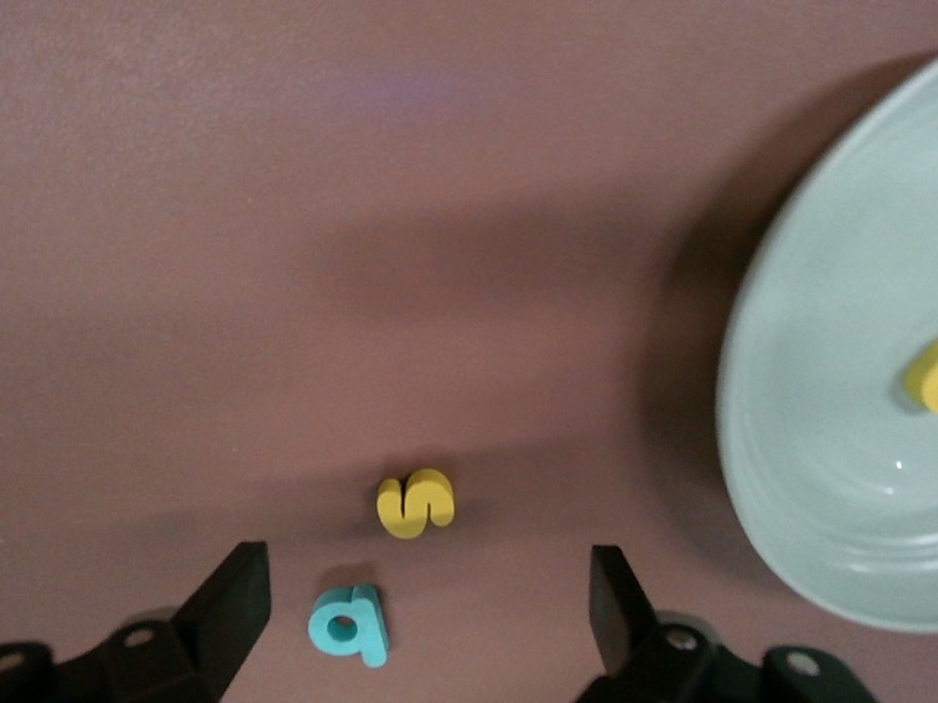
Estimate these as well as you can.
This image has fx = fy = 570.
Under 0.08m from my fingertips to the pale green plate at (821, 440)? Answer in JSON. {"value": false}
